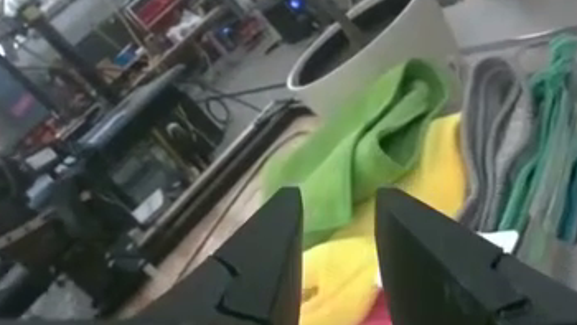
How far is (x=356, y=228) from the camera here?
26.7 centimetres

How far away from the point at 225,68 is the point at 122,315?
4.18m

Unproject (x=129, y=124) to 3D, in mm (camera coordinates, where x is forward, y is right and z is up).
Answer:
(1297, -387, 94)

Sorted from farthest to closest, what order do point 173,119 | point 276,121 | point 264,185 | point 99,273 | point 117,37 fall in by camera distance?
point 117,37
point 173,119
point 276,121
point 99,273
point 264,185

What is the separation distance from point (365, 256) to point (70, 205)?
50.6cm

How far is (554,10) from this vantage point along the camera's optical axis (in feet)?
8.46

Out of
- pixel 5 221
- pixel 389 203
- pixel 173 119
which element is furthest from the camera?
pixel 173 119

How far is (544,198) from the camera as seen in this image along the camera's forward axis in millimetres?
216

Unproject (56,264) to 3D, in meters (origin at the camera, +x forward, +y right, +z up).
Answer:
(0.713, -0.304, -0.133)

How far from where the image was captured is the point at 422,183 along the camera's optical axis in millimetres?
272

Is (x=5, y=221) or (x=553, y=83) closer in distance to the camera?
(x=553, y=83)

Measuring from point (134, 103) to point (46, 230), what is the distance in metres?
0.80

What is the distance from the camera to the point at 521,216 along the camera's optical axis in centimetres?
21.5

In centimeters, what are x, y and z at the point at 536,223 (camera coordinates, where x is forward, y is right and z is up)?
(21.1, 9.7, -2.3)

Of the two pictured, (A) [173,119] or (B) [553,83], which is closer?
(B) [553,83]

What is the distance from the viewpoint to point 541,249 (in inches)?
8.30

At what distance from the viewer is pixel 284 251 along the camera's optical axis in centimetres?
7.8

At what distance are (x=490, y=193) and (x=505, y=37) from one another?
280.4 cm

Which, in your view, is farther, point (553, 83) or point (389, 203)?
point (553, 83)

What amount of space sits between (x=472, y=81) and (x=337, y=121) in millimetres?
117

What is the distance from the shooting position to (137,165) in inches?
52.06

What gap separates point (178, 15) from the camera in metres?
4.46

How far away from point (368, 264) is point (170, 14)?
14.780 feet
